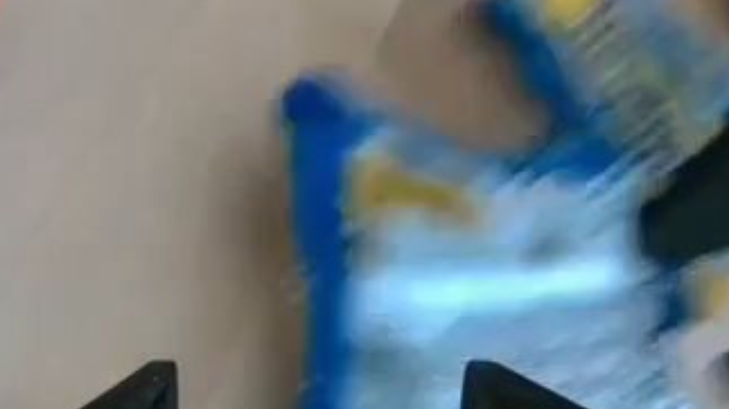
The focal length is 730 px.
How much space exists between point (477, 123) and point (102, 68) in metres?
0.12

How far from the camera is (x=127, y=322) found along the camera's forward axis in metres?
0.14

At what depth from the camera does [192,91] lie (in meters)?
0.17

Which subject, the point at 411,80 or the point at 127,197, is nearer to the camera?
the point at 127,197

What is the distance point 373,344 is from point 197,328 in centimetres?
3.8

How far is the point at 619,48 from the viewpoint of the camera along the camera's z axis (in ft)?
0.84

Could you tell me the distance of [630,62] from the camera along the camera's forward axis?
25.8 cm

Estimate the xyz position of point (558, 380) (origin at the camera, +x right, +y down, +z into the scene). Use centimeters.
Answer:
(4.3, 4.0, 17.3)

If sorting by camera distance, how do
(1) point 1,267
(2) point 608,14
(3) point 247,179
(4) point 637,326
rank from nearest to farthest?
1. (1) point 1,267
2. (3) point 247,179
3. (4) point 637,326
4. (2) point 608,14

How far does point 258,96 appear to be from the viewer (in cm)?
18.1

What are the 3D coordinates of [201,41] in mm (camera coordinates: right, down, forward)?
(-39, -39, 174)

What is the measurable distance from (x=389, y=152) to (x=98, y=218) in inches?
2.43

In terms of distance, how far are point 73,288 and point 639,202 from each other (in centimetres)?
15.8

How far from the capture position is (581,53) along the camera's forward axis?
24.7 centimetres

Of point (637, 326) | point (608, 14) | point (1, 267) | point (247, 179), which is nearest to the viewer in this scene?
point (1, 267)

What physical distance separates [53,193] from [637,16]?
207 mm

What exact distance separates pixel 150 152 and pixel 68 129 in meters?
0.02

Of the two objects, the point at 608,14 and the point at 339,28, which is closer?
the point at 339,28

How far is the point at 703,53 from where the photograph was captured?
295mm

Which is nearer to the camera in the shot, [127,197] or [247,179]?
[127,197]

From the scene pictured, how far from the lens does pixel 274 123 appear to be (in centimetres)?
18.2

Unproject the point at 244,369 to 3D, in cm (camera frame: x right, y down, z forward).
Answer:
(-2.7, 3.6, 15.7)

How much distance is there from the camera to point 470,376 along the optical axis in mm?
105
